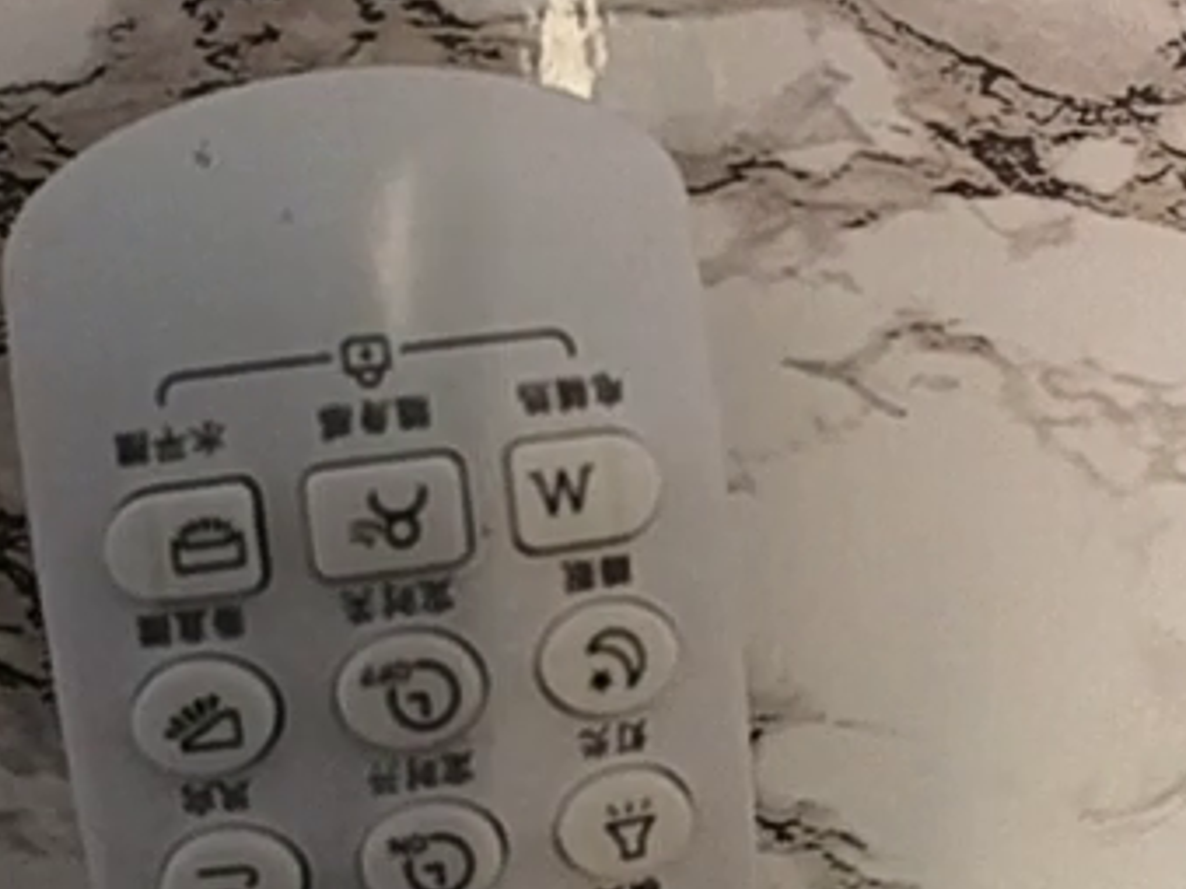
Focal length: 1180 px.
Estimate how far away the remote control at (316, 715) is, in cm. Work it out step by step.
Real span ≈ 4.5 cm
Edge pixels: (69, 742), (744, 669)
Apparent span = √((744 − 69)² + (742 − 669)²) = 679 px
Distance = focal length × real span ÷ apparent span = 1180 × 4.5 ÷ 679 = 7.8 cm
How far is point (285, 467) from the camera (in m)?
0.073
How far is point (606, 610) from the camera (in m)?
0.075
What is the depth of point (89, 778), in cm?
7.3
